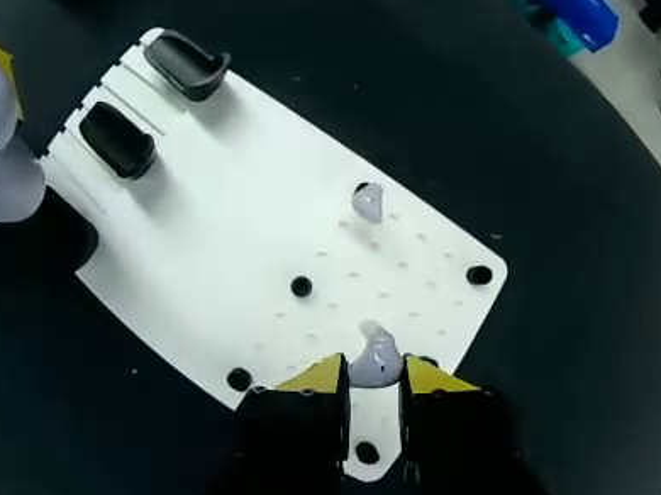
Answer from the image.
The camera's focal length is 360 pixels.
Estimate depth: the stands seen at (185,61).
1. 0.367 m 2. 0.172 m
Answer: 2
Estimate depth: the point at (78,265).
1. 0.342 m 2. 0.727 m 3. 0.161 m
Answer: 3
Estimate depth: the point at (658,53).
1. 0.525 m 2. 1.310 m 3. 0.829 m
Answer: 2
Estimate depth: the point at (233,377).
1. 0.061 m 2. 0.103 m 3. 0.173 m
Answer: 3
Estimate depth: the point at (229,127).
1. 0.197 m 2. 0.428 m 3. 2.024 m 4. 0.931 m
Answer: 1
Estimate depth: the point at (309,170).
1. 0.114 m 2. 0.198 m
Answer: 2
